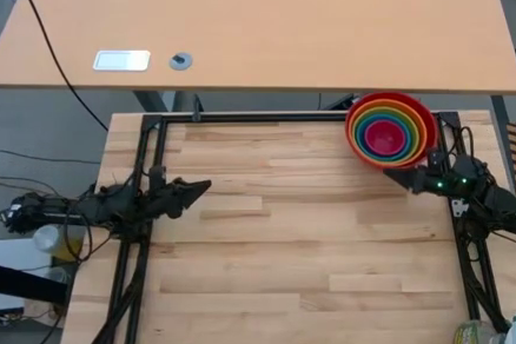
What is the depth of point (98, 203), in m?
0.864
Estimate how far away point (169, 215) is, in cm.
79.7
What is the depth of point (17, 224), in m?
0.890
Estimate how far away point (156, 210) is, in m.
0.855
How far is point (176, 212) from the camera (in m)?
0.798
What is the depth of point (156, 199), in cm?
85.3
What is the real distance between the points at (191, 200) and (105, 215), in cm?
18.8
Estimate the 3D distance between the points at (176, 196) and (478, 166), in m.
0.673
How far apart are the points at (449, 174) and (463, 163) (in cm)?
7.8
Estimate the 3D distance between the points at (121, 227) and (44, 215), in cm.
17.5
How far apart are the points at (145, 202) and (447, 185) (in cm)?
70.4
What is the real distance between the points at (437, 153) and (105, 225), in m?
0.787
